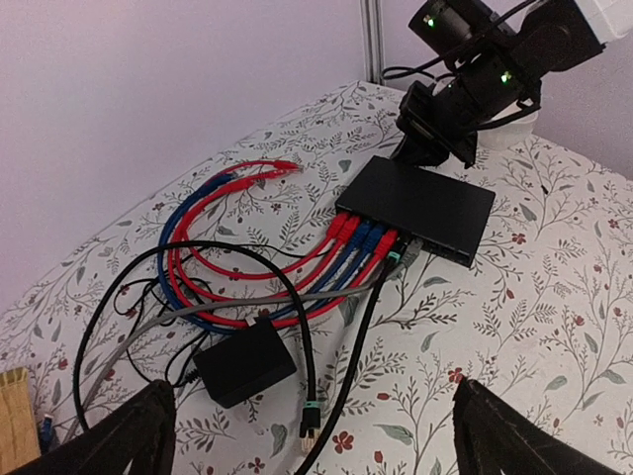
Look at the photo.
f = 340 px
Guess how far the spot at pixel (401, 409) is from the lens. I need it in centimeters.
Approx. 23.1 cm.
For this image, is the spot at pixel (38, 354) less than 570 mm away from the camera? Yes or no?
Yes.
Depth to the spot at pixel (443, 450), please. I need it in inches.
Approx. 7.9 in.
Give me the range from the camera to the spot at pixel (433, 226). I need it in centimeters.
Approx. 32.6 cm.
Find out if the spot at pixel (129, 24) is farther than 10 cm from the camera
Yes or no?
Yes.
